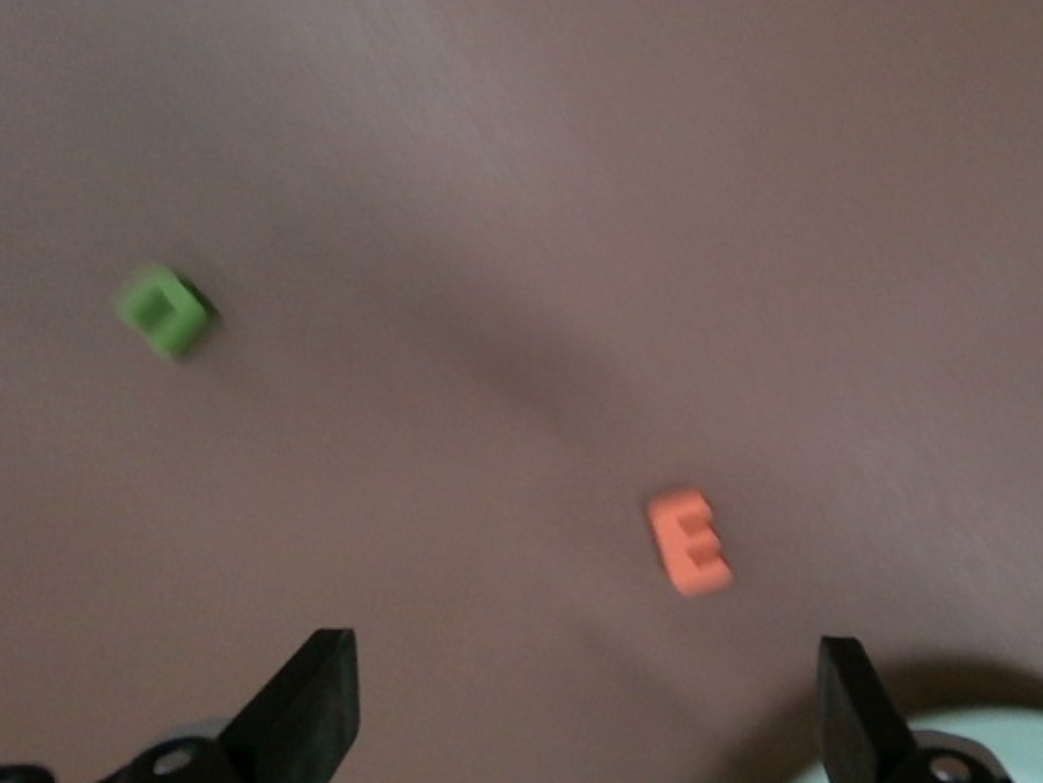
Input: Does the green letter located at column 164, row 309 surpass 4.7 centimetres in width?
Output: nope
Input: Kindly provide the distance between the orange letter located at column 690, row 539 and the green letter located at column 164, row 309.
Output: Roughly 20.1 centimetres in a straight line.
